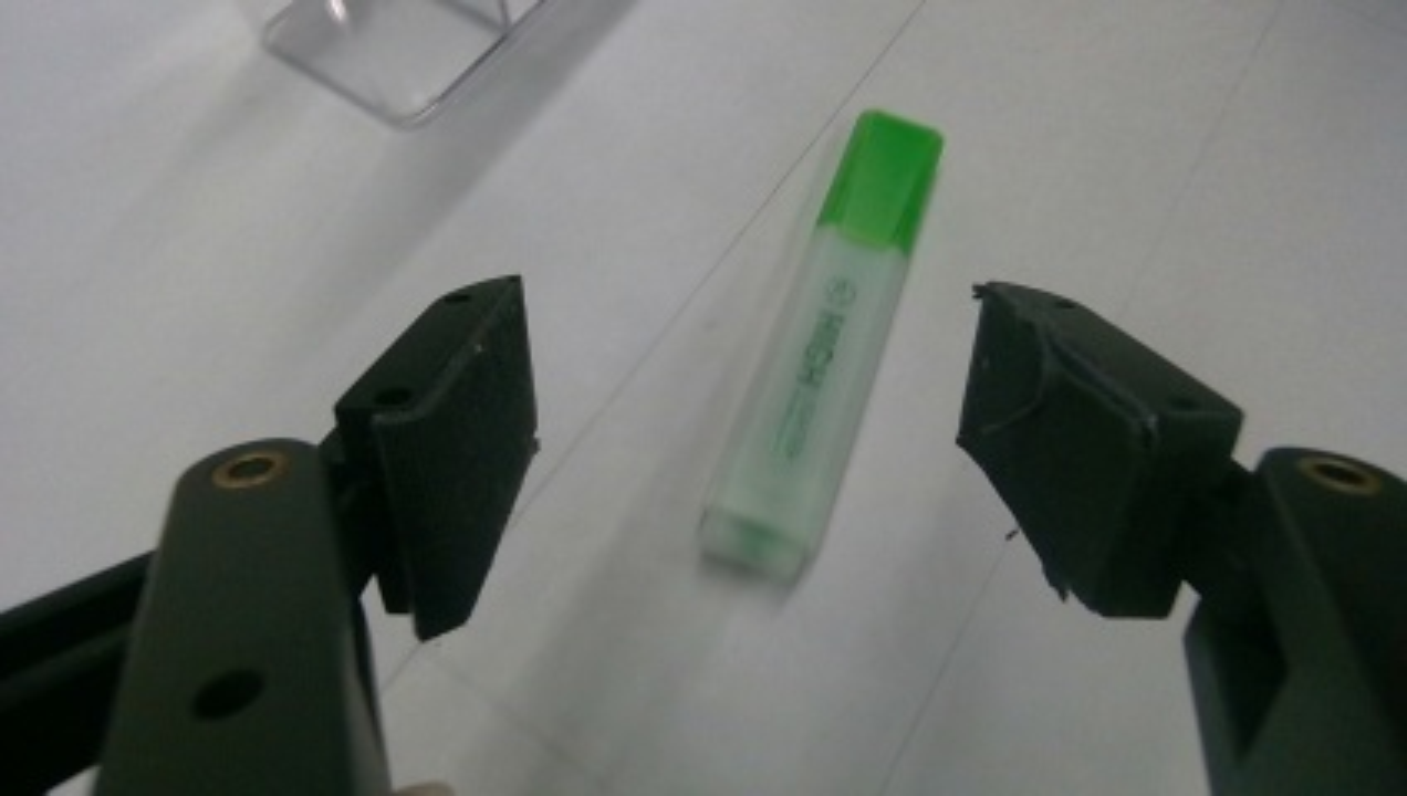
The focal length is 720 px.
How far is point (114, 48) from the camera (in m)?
0.202
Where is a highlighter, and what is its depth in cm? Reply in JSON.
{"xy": [824, 349], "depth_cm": 16.1}
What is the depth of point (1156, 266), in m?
0.187
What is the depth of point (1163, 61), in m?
0.215
